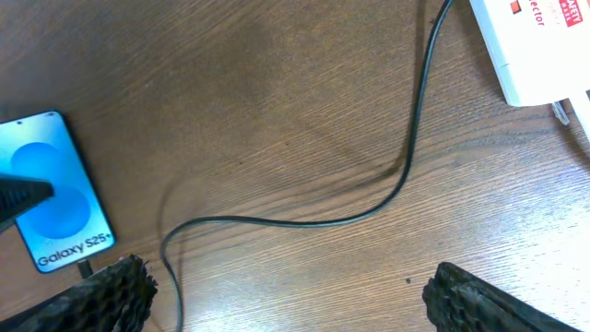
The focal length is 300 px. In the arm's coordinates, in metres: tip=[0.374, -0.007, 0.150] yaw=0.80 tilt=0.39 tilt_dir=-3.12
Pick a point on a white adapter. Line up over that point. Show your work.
White adapter: at (536, 30)
Going straight down, the gripper lands at: (347, 178)
Offset right in the picture ≈ 0.108 m
Offset up in the picture ≈ 0.100 m
Picture right, in the arm's axes = (cos(yaw), sin(yaw)) = (cos(0.80), sin(0.80)) = (0.697, 0.717)
Picture up, in the arm's axes = (-sin(yaw), cos(yaw)) = (-0.717, 0.697)
Move = offset right * picture right + offset up * picture up = 0.108 * (0.697, 0.717) + 0.100 * (-0.717, 0.697) = (0.004, 0.147) m
Goal = tip + move = (0.374, -0.007) + (0.004, 0.147) = (0.378, 0.140) m
Length of the move = sqrt(0.004^2 + 0.147^2) = 0.147 m
Already lined up (within 0.02 m)? 0.147 >= 0.02, so no
